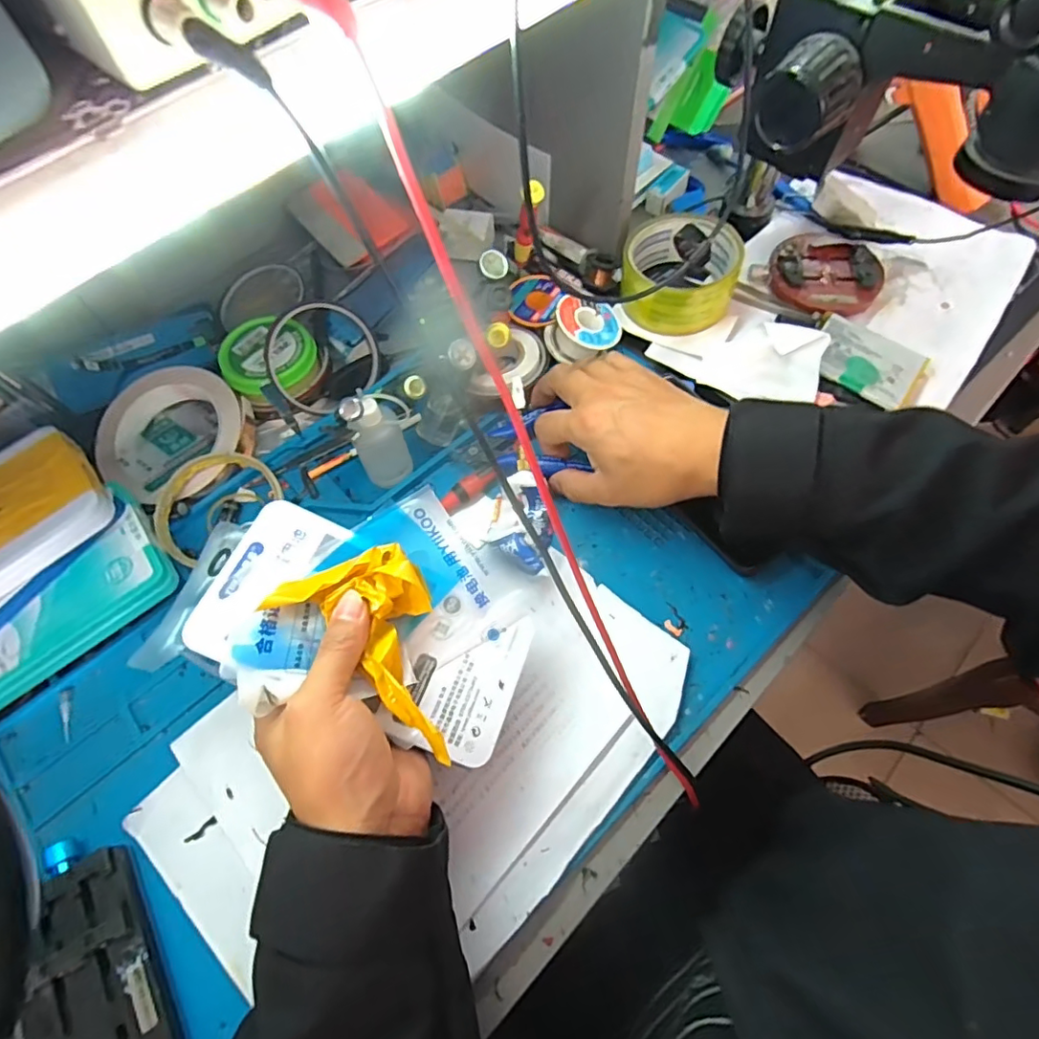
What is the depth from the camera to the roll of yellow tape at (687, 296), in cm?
44.4
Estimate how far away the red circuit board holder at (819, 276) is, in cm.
45.4
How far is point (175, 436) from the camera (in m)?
0.410
